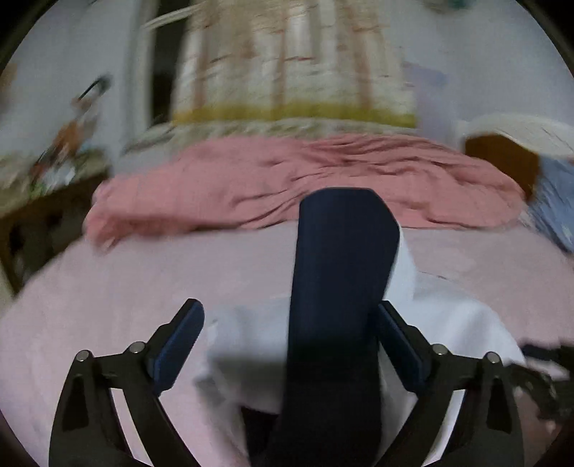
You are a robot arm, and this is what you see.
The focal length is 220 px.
What depth would a depth sensor at the camera report for pixel column 355, row 73? Give it in inches. Round it. Just the number.

35

For pixel column 180, row 259 and pixel column 347, row 124, whose distance to the camera is larger?

pixel column 347, row 124

depth from camera for pixel column 247, row 95
Give it in inches. Round it. Just the number.

38

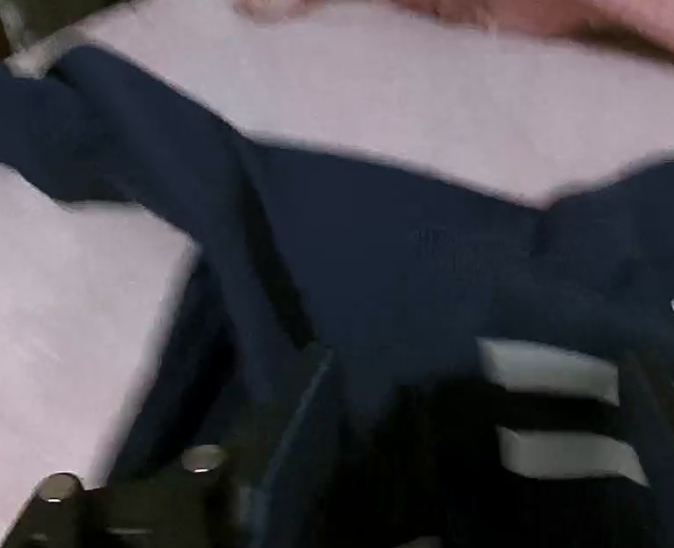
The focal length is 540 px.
What depth would a depth sensor at the camera report for pixel column 108, row 252? Give it in inches. Round it. Just the number.

10

For pixel column 20, row 283 and pixel column 31, row 408, whose distance to the camera is larger?

pixel column 20, row 283

depth from camera for pixel column 93, row 525
Give it in inches. Round it. Just the number.

3

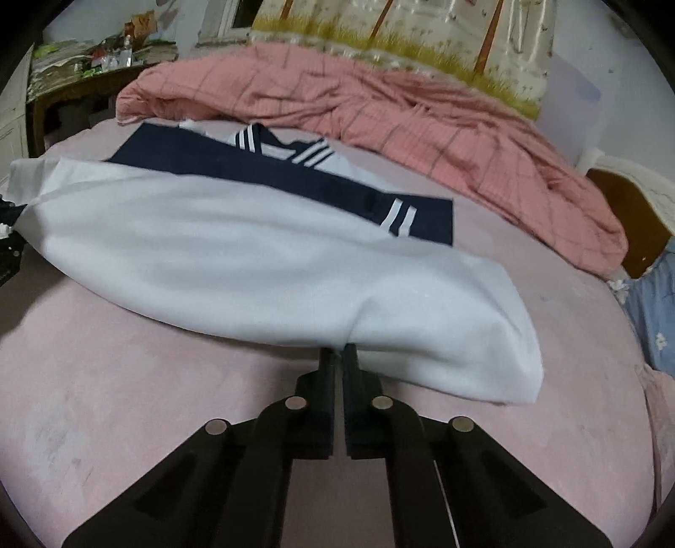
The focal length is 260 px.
What depth would a depth sensor at the camera report for pixel column 433, row 175? Give it in inches. Round it. Just the number.

19

For pixel column 332, row 488 and pixel column 145, row 192, whose distance to the camera is larger?

pixel column 145, row 192

depth from camera for pixel column 295, row 81
Give it in inches. Round it. Just the number.

20

